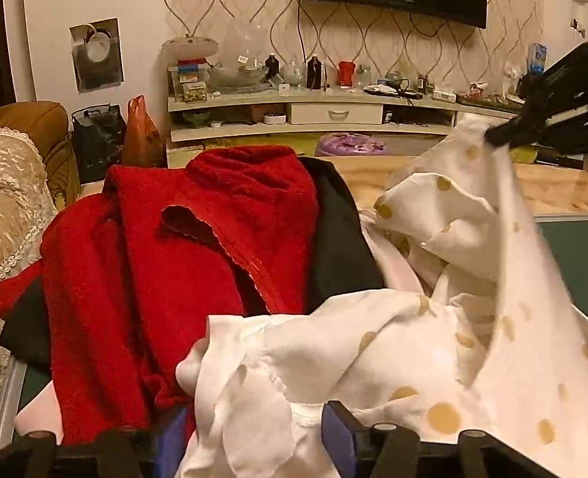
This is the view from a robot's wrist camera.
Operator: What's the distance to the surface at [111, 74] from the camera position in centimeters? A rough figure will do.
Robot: 174
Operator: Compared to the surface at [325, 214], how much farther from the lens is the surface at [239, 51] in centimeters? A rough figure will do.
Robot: 161
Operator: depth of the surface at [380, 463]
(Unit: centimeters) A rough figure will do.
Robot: 7
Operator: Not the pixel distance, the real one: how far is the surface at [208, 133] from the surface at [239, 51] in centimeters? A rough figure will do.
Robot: 50
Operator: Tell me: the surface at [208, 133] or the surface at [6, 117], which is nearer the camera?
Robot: surface at [6, 117]
